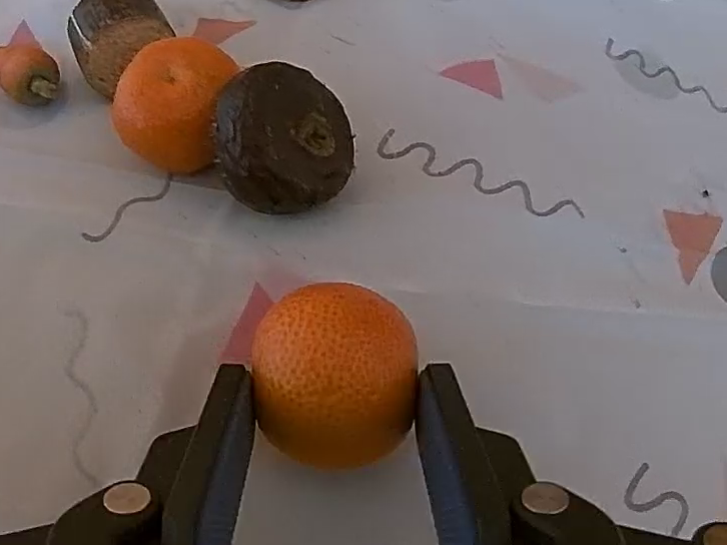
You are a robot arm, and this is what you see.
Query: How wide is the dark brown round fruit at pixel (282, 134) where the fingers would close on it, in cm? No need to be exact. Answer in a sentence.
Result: The physical width of the dark brown round fruit at pixel (282, 134) comes out to 4 cm.
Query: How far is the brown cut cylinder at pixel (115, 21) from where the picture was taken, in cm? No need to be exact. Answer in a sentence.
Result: The z-distance from the camera to the brown cut cylinder at pixel (115, 21) is 18 cm.
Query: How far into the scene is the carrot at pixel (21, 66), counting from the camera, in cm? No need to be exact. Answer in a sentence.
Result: The camera sees the carrot at pixel (21, 66) at a depth of 19 cm.
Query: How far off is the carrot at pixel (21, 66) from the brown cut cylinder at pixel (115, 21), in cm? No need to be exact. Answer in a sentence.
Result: The vector from the brown cut cylinder at pixel (115, 21) to the carrot at pixel (21, 66) has a length of 4 cm.
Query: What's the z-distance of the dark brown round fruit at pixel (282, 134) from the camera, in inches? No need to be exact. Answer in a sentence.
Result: The depth of the dark brown round fruit at pixel (282, 134) is 6 in.
